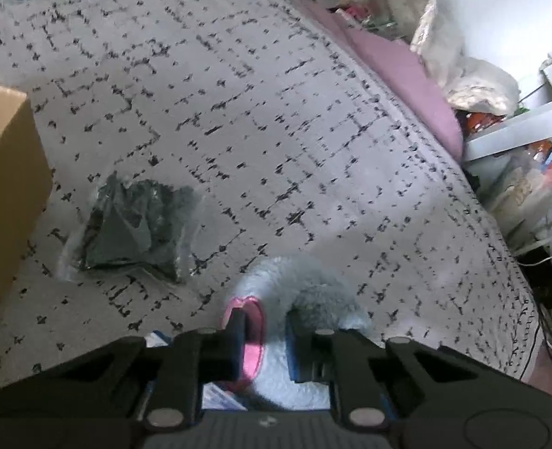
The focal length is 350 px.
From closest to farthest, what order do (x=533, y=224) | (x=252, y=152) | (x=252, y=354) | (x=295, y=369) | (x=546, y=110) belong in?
(x=295, y=369) < (x=252, y=354) < (x=252, y=152) < (x=546, y=110) < (x=533, y=224)

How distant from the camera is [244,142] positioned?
278 millimetres

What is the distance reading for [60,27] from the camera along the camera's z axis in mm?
236

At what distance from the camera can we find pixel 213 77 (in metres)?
0.289

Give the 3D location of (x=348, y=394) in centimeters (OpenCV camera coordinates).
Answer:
(1.6, 3.6, 6.7)

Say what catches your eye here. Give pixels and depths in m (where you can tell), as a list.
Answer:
- patterned bed cover (270, 110): 0.303 m
- blue-and-white packet (220, 395)
- pink pillow (400, 74): 0.462 m

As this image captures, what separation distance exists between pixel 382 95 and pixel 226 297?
0.315 meters

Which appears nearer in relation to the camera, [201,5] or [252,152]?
[252,152]

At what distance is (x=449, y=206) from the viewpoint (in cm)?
36.9

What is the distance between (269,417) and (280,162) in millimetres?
242

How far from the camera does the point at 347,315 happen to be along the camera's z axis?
0.150 meters

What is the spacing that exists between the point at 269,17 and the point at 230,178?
9.33 inches

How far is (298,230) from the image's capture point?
266 mm

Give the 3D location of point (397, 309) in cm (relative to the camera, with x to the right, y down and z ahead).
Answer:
(10.3, 7.0, 27.1)

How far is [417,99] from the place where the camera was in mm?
459

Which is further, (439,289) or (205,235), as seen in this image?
(439,289)

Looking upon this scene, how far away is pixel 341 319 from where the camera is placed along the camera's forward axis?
14.8 cm

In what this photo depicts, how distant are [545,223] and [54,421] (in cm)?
108.9
